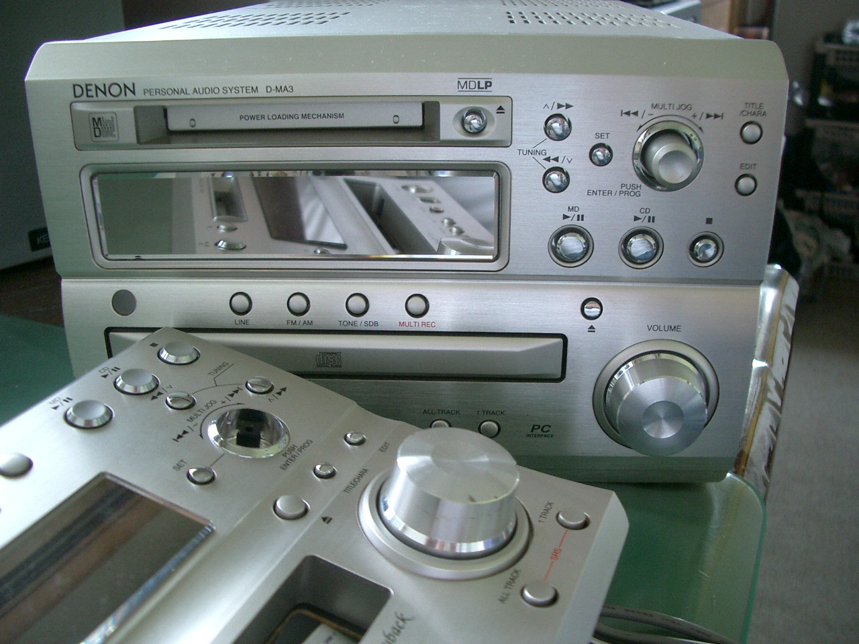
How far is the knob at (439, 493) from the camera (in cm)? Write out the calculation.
Endpoints: (378, 494), (515, 494)
True size: about 3.0 cm
Size in pixels = 515 - 378 = 137 px
Focal length: about 870 px
Depth = focal length * true size / size in pixels = 870 * 3.0 / 137 = 19.1 cm
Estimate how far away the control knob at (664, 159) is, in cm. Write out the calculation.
Endpoints: (668, 120), (669, 191)
True size: about 1.9 cm
Size in pixels = sqrt((669 - 668)^2 + (191 - 120)^2) = 71 px
Depth = focal length * true size / size in pixels = 870 * 1.9 / 71 = 23.3 cm
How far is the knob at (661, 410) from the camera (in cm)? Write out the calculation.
Endpoints: (603, 404), (707, 404)
True size: about 3.0 cm
Size in pixels = 707 - 603 = 104 px
Depth = focal length * true size / size in pixels = 870 * 3.0 / 104 = 25.1 cm
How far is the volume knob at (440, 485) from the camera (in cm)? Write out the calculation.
Endpoints: (379, 492), (516, 492)
True size: about 3.0 cm
Size in pixels = 516 - 379 = 137 px
Depth = focal length * true size / size in pixels = 870 * 3.0 / 137 = 19.1 cm
